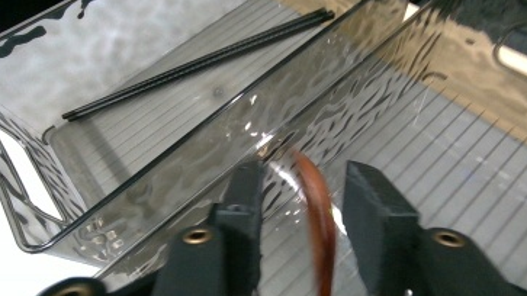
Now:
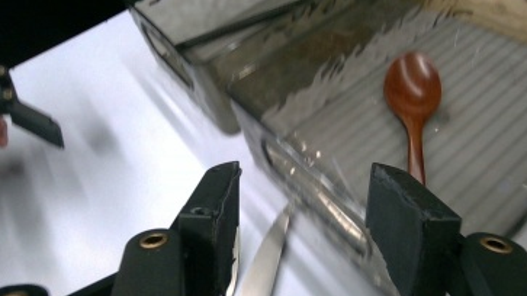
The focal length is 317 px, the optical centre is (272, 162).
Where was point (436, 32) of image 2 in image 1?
[402, 105]
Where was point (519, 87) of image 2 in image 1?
[504, 206]
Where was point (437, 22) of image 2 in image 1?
[404, 91]
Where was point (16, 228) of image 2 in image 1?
out of view
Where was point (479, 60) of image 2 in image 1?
[455, 156]
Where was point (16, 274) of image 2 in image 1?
out of view
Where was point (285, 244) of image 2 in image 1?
out of view
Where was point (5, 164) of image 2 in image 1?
out of view
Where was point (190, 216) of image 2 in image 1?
on the gripper
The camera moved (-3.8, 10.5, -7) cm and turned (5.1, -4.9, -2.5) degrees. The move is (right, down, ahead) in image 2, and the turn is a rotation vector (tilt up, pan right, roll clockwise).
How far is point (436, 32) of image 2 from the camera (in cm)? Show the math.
Same point in image 1: (402, 105)
Lens distortion: small
Without the rotation = (402, 105) rotated by (-5.1, 4.9, 2.5) degrees = (435, 139)
Shift in y = 139 - 32 = 107 px
Pixels from centre = 139 - 162 = -23 px
Depth = (focal length * move down - pixels from centre * move ahead) / shift = (317 * 10.5 - (-23) * (-7)) / 107 = (3328.5 - 161) / 107 = 3167.5 / 107 = 29.6 cm
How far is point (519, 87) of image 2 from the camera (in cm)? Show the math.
Same point in image 1: (504, 206)
Lens distortion: small
Without the rotation = (504, 206) rotated by (-5.1, 4.9, 2.5) degrees = (551, 251)
Shift in y = 251 - 87 = 164 px
Pixels from centre = 251 - 162 = 89 px
Depth = (focal length * move down - pixels from centre * move ahead) / shift = (317 * 10.5 - 89 * (-7)) / 164 = (3328.5 - (-623)) / 164 = 3951.5 / 164 = 24.1 cm
